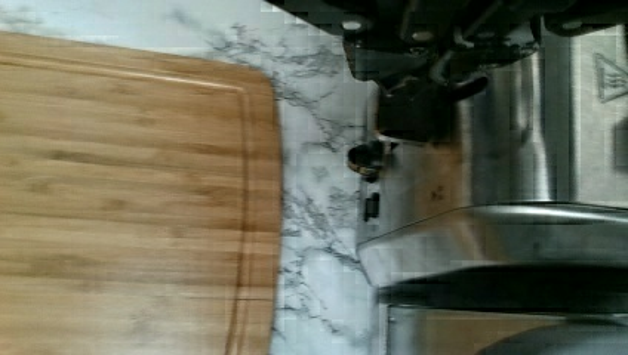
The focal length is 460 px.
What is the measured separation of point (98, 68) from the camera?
0.318 meters

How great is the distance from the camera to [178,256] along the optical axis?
0.296m

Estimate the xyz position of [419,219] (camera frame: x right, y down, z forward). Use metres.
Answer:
(0.047, 0.023, 0.219)

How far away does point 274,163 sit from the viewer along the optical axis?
0.326 meters

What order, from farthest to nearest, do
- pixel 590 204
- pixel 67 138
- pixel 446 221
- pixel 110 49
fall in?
pixel 110 49, pixel 67 138, pixel 446 221, pixel 590 204

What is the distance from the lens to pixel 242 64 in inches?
14.21

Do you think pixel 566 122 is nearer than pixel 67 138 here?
Yes

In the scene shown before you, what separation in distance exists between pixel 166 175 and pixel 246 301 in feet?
0.326

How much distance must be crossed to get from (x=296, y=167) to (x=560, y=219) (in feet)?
0.678

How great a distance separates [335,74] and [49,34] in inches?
8.52

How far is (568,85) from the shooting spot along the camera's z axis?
0.181 m

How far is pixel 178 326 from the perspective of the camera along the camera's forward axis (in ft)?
0.933

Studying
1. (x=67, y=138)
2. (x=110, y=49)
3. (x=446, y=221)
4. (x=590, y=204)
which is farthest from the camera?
(x=110, y=49)

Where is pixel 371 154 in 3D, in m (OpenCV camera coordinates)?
(0.032, -0.012, 0.293)

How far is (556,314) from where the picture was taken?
0.174 meters

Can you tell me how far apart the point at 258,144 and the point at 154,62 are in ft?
0.308

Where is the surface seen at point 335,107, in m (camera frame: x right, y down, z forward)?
(0.012, -0.053, 0.368)

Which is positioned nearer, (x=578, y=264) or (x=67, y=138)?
(x=578, y=264)

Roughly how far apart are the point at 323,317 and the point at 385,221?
0.327ft

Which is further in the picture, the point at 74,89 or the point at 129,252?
the point at 74,89

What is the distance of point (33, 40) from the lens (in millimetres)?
314

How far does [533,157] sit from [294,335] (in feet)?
0.677

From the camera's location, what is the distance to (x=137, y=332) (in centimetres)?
27.8
